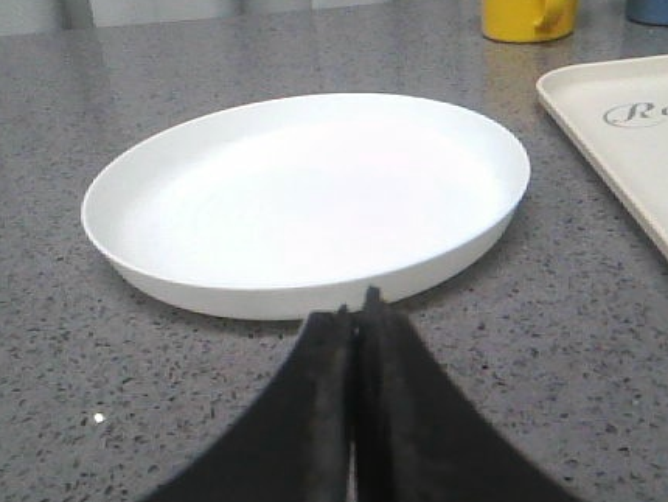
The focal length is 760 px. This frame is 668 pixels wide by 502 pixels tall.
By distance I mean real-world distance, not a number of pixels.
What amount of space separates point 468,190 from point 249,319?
11.8 cm

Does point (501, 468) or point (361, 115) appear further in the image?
point (361, 115)

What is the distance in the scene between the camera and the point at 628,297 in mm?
251

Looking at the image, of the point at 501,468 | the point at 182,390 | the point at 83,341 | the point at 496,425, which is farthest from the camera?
the point at 83,341

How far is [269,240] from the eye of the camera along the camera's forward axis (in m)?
0.309

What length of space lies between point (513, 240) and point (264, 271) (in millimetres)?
95

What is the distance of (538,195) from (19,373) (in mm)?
209

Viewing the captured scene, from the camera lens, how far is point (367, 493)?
9.4 cm

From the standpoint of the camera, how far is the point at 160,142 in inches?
14.55

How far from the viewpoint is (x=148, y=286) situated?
0.267 m

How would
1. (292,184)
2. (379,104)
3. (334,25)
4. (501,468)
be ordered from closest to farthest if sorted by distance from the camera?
(501,468) < (292,184) < (379,104) < (334,25)

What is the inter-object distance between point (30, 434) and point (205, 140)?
0.631ft

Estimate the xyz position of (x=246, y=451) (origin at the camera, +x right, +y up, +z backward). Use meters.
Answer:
(-0.008, -0.019, -0.076)

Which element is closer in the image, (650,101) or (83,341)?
(83,341)

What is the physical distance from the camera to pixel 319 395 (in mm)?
89

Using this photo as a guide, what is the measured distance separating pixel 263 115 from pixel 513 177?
14.8 cm

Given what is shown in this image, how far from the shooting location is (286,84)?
496mm

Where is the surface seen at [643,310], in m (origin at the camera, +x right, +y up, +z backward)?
(0.100, -0.019, -0.245)

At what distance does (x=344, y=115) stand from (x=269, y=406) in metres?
0.324

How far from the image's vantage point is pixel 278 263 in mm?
292

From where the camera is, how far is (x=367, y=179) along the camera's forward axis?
1.150 feet

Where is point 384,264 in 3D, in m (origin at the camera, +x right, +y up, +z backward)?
(0.019, -0.005, -0.281)

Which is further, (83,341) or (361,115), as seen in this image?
(361,115)
